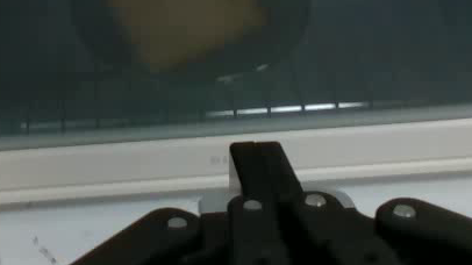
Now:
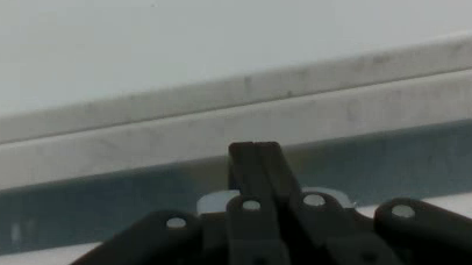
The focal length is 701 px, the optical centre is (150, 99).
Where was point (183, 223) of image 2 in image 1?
on the gripper
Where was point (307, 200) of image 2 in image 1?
on the gripper
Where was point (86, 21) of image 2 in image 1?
out of view
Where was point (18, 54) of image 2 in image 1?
out of view
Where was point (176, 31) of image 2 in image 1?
out of view
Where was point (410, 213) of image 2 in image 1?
on the gripper
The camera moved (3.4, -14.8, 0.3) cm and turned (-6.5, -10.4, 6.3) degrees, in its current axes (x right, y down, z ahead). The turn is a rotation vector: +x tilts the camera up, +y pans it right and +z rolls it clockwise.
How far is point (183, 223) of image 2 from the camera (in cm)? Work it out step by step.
Match in image 1: it moves with the camera, so can't triangulate
Estimated depth ≈ 14.3 cm
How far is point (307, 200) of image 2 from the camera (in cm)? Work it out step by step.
Match in image 1: it moves with the camera, so can't triangulate
Estimated depth ≈ 15.3 cm
